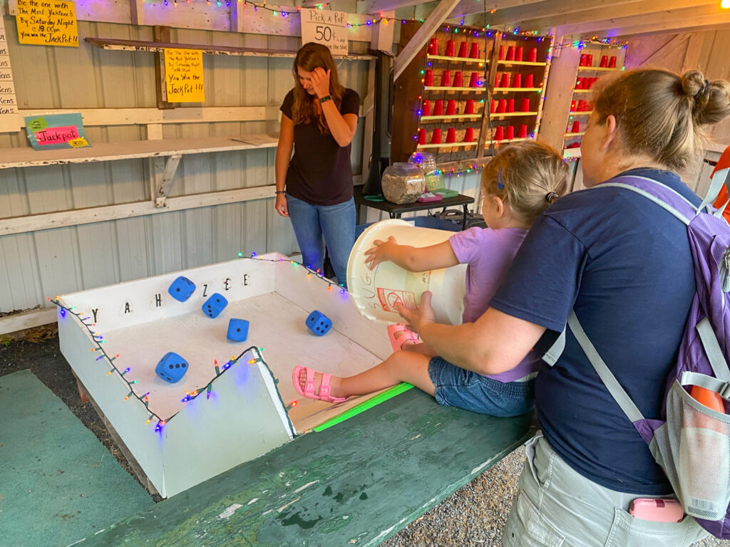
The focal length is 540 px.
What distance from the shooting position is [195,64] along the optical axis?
2.90m

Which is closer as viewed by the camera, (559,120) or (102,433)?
(102,433)

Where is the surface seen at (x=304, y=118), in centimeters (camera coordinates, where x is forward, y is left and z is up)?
(251, 28, 73)

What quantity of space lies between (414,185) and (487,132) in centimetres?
152

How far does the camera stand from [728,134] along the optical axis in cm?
533

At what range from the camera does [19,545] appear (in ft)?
5.38

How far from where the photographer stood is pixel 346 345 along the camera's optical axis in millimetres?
2564

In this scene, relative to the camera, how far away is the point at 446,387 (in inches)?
51.6

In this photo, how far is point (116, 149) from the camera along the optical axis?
265 cm

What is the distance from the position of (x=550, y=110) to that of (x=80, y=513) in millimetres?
4865

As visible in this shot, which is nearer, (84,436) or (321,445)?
(321,445)

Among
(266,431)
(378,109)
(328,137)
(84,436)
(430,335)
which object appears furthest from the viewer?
(378,109)

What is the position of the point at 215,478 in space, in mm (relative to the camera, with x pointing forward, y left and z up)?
(1017, 283, -389)

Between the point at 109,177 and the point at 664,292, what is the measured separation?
285 cm

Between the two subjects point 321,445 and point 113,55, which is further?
point 113,55

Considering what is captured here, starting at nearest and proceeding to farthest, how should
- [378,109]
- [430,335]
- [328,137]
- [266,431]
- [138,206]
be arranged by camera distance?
1. [430,335]
2. [266,431]
3. [328,137]
4. [138,206]
5. [378,109]

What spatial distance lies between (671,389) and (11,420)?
2.38 metres

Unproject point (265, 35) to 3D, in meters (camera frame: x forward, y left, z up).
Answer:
(3.21, 0.59, 1.42)

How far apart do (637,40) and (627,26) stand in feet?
4.05

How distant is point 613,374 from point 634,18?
4419mm

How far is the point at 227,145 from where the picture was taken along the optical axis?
2.91m

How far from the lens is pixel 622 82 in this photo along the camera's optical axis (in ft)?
2.89

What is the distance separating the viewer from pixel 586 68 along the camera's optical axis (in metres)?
5.00
